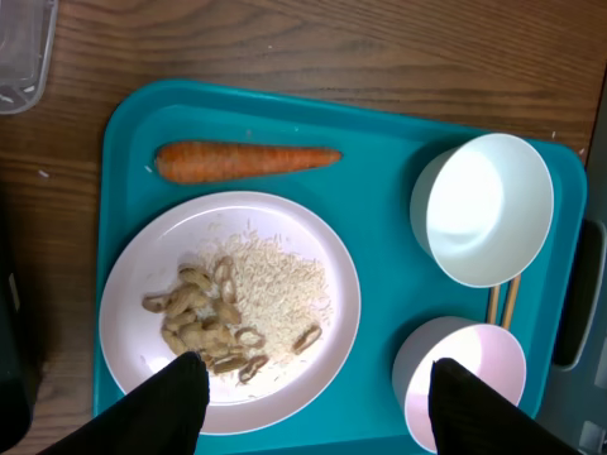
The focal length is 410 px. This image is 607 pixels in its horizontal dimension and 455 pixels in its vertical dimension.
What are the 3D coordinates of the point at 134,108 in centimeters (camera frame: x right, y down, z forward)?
(-10.8, -7.6, 26.6)

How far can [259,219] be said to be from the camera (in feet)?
0.987

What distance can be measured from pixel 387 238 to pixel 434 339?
0.091 metres

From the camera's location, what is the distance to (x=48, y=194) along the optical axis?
0.272 m

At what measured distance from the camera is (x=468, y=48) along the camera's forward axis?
0.330 meters

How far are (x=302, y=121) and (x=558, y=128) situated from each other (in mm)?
246

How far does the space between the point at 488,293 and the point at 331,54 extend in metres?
0.258

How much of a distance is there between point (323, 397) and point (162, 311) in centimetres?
15.8

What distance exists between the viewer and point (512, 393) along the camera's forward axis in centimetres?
35.5

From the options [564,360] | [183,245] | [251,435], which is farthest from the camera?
[564,360]

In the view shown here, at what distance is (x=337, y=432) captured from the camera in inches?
14.40

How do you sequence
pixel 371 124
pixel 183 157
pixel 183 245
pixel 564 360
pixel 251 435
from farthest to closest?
pixel 564 360 → pixel 251 435 → pixel 371 124 → pixel 183 245 → pixel 183 157

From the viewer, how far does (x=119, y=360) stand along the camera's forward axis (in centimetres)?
28.7

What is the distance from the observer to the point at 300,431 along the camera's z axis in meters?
0.355

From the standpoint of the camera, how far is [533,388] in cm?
40.7

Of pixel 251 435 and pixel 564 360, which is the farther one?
pixel 564 360

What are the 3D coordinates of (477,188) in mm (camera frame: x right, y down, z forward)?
(150, -33, 348)

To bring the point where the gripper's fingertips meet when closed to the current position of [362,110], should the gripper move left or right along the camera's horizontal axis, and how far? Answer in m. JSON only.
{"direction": "right", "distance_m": 0.041}

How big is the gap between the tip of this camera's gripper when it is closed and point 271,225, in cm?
21.3

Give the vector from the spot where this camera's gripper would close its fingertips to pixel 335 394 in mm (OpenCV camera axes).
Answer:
(25, 113, 263)

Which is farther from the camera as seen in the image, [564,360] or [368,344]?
[564,360]

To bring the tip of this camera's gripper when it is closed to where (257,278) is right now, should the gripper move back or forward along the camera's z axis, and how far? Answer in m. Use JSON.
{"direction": "forward", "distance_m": 0.206}

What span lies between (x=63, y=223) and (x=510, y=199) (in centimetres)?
34.6

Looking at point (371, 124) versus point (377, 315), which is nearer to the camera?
point (371, 124)

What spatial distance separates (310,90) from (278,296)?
15.4 centimetres

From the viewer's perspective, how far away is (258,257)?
304mm

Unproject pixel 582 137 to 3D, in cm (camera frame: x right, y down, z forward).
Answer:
(26.6, -8.6, 37.9)
